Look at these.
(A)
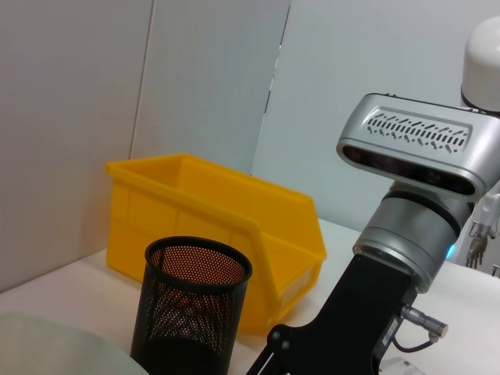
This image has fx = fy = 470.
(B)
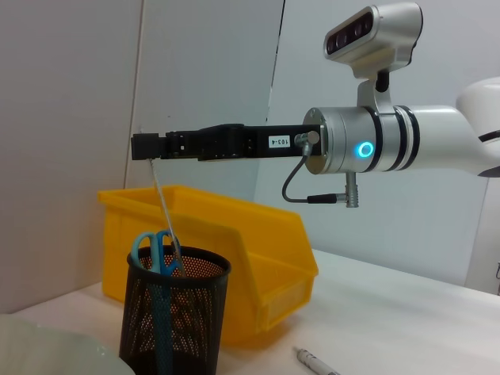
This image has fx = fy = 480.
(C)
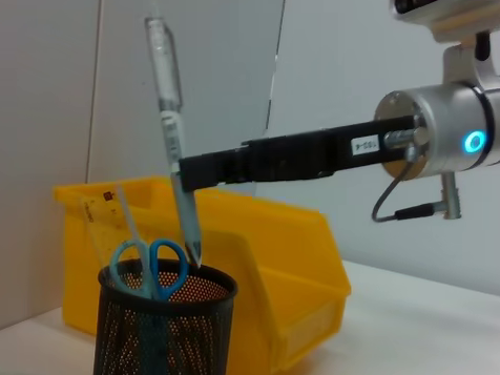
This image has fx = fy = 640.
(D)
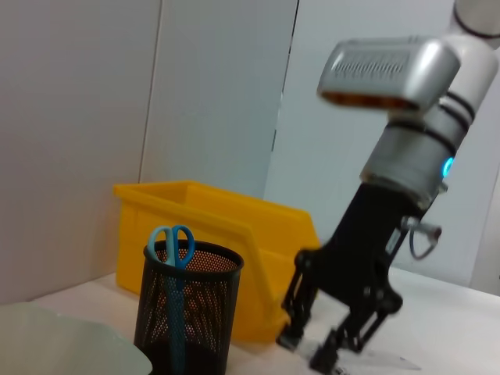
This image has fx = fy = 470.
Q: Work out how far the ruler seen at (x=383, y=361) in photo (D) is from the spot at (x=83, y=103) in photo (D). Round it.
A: Around 41 centimetres.
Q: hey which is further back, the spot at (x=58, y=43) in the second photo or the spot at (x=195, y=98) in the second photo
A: The spot at (x=195, y=98) in the second photo.
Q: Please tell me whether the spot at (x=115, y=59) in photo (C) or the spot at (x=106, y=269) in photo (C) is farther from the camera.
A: The spot at (x=115, y=59) in photo (C).
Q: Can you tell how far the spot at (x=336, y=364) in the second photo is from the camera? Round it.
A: Around 47 centimetres.
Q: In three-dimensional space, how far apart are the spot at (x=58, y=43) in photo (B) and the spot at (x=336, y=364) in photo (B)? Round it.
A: Around 41 centimetres.
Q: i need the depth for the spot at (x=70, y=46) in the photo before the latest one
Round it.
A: Around 54 centimetres.
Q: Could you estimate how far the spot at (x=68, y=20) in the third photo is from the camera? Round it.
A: Around 53 centimetres.
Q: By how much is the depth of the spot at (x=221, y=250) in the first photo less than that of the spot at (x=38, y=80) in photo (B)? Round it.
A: 6 centimetres.
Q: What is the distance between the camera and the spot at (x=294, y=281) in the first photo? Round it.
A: Around 47 centimetres.
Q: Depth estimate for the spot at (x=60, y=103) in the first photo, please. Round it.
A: Around 45 centimetres.
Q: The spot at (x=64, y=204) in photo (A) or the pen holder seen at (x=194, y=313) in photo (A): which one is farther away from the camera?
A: The spot at (x=64, y=204) in photo (A).
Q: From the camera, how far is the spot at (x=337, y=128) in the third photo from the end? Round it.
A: Around 40 centimetres.
